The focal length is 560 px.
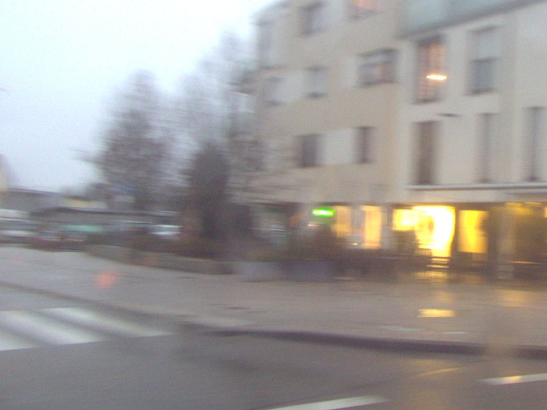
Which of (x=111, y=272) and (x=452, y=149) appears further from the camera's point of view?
(x=452, y=149)

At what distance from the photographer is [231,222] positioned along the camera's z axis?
2548cm

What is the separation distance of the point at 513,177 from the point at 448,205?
6.75 m

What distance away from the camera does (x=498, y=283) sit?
52.0 ft

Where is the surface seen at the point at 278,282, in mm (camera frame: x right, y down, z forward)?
(151, 2083, 15617)

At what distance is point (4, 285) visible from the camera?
1581cm

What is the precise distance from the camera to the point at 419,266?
16.4 metres

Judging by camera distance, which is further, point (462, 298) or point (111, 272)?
point (111, 272)

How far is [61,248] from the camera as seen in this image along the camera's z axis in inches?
1198

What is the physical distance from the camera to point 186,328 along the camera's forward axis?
362 inches

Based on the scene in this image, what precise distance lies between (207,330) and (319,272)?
25.0 feet

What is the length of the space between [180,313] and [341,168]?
51.4 ft

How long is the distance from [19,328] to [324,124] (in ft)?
63.2

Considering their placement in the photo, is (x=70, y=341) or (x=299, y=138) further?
(x=299, y=138)

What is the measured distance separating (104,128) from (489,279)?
17445 millimetres

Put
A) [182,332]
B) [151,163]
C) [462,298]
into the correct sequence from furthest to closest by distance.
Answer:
[151,163] > [462,298] > [182,332]

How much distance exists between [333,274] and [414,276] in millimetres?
2929

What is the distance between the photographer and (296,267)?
16.6 metres

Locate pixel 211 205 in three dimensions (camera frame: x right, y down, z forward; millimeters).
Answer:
(-2491, 48, 23763)

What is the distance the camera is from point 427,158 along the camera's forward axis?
22.4 metres

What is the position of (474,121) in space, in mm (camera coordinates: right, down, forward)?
(7472, -2987, 20372)

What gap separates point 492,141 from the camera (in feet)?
64.9

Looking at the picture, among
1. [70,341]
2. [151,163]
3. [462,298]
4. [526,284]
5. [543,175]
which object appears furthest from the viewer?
[151,163]
